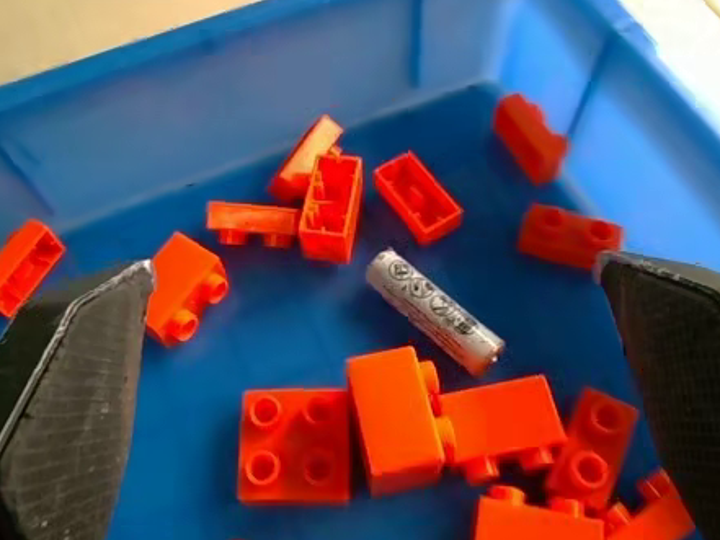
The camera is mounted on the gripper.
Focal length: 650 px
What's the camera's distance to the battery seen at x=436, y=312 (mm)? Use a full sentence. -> The camera is separated from the battery seen at x=436, y=312 by 189 mm.
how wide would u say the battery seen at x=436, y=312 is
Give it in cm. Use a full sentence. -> To grasp the battery seen at x=436, y=312, the gripper must open about 1.3 cm.
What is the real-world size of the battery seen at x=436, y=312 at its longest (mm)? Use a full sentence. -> The true length of the battery seen at x=436, y=312, not its pixel size, is 46 mm.
